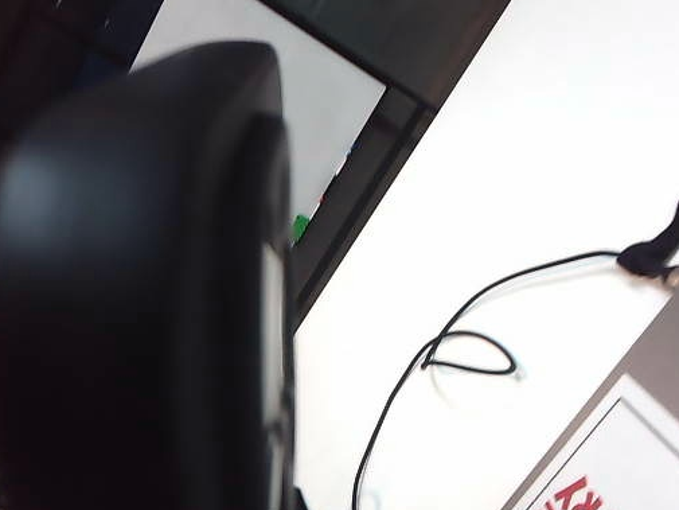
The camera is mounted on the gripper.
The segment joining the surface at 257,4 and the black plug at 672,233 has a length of 217.7 centimetres.
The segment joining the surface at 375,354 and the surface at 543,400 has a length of 24.1 centimetres.
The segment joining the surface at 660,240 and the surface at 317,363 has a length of 44.1 centimetres.
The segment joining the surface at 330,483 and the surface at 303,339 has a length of 29.4 centimetres.
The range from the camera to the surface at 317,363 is 68.8 centimetres.
